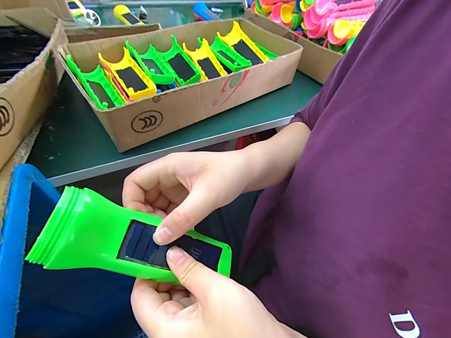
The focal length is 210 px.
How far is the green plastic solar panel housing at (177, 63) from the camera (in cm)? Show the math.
Edge pixels: (171, 36), (201, 78)
Physical size ≈ 9.9 cm
Apparent size = √((201 − 171)² + (78 − 36)²) = 52 px
Depth = focal length × physical size ÷ apparent size = 210 × 9.9 ÷ 52 = 40.0 cm
